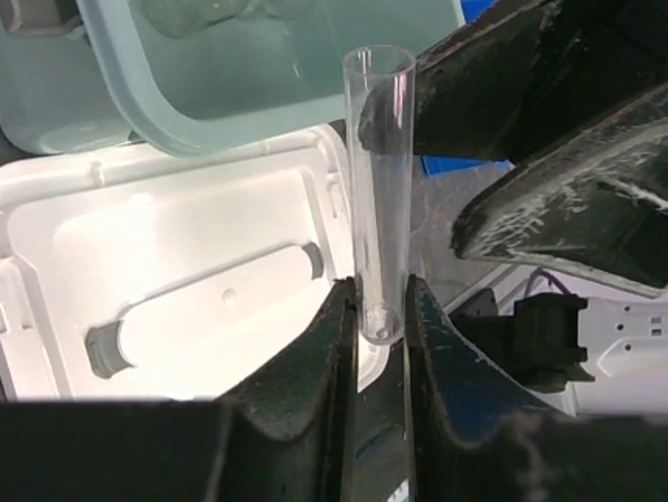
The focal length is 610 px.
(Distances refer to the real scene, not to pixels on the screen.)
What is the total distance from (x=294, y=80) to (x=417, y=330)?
412 millimetres

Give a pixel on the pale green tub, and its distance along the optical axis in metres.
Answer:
(101, 52), 0.211 metres

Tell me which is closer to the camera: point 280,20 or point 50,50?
point 50,50

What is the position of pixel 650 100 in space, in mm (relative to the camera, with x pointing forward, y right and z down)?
(122, 67, -32)

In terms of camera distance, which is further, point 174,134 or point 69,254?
point 69,254

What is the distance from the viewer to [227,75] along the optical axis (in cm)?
43.6

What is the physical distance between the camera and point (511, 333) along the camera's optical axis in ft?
1.922

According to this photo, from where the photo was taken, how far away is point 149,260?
1.241 ft

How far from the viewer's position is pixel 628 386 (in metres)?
0.820

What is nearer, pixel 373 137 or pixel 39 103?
pixel 373 137

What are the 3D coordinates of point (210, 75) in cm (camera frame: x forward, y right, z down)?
(42.5, -8.6, -12.3)

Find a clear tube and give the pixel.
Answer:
[381, 145]

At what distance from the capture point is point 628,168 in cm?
12.7

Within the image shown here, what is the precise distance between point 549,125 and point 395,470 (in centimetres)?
43.6

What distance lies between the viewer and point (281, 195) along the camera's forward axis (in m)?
0.470

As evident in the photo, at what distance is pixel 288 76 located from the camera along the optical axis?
482 mm

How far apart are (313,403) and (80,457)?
0.136ft

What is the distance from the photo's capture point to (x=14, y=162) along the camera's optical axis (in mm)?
309

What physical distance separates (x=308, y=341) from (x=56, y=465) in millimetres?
68
